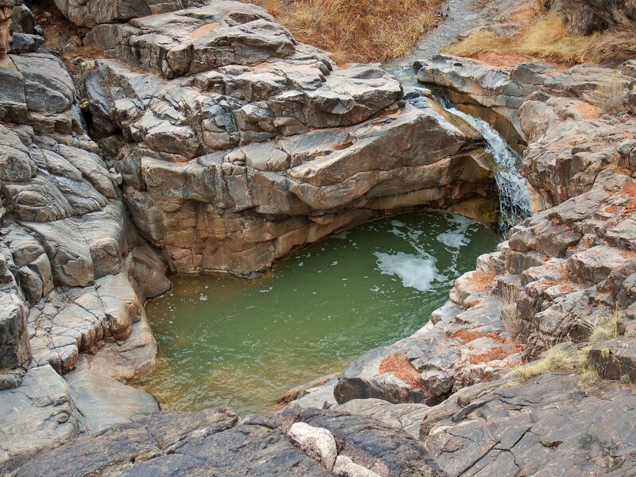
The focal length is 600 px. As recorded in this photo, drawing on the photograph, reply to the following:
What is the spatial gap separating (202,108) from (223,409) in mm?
11713

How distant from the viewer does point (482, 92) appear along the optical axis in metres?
17.7

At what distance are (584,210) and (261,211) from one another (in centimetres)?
814

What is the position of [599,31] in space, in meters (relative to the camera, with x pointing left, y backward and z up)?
(-8.48, -18.19, 6.25)

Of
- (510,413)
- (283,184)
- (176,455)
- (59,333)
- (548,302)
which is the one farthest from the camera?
(283,184)

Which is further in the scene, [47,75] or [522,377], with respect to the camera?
[47,75]

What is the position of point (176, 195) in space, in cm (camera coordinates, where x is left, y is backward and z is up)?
(366, -1554, 110)

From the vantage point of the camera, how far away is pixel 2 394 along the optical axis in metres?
9.84

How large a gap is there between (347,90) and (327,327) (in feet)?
19.9

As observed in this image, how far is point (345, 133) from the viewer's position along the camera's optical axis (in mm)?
15312

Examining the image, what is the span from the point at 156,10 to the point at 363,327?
12.4 metres

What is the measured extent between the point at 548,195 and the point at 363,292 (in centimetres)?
489

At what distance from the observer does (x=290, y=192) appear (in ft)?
49.6

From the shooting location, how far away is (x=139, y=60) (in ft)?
59.1

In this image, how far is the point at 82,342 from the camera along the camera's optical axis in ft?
38.6

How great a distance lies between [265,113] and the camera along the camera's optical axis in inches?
599

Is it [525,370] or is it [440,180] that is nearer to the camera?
[525,370]

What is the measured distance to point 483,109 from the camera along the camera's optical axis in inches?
699

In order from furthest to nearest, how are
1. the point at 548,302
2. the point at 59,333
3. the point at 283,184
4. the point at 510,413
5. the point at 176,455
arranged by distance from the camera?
the point at 283,184 → the point at 59,333 → the point at 548,302 → the point at 510,413 → the point at 176,455

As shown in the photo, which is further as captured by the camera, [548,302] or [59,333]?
[59,333]

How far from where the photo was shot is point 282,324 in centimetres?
1409

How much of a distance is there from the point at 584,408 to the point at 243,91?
12.3m

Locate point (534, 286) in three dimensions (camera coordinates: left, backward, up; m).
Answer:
(-3.07, -8.55, -0.68)
